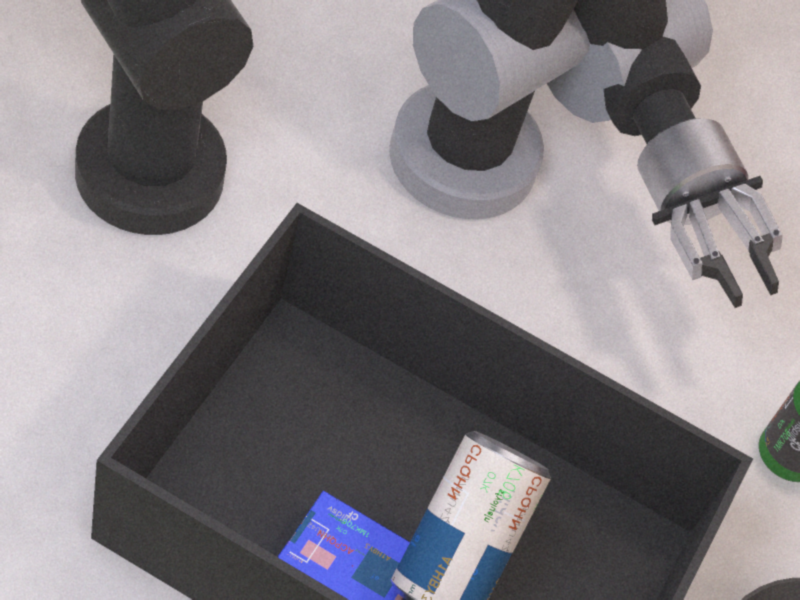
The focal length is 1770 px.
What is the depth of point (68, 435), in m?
1.304
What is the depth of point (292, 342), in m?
1.378
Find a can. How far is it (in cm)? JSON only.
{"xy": [471, 523], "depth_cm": 119.1}
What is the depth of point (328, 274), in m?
1.342
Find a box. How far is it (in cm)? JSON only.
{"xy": [346, 551], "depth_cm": 125.7}
